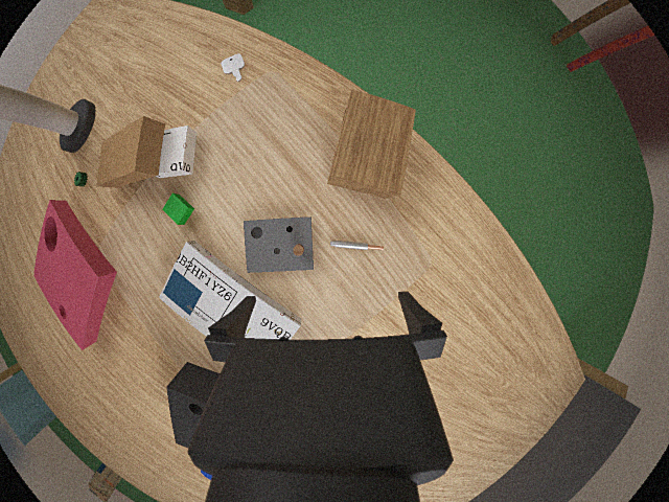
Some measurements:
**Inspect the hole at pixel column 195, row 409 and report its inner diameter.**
~1.8 centimetres

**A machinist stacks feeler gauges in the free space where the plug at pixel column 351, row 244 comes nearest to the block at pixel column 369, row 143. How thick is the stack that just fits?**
~5.1 centimetres

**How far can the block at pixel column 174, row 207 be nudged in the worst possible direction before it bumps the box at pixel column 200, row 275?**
~2.3 centimetres

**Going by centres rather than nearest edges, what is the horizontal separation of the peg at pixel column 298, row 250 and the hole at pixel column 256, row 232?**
~4.7 centimetres

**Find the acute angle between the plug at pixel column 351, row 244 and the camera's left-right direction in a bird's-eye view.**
~6°

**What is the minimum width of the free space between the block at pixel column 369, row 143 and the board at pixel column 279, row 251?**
~3.9 centimetres

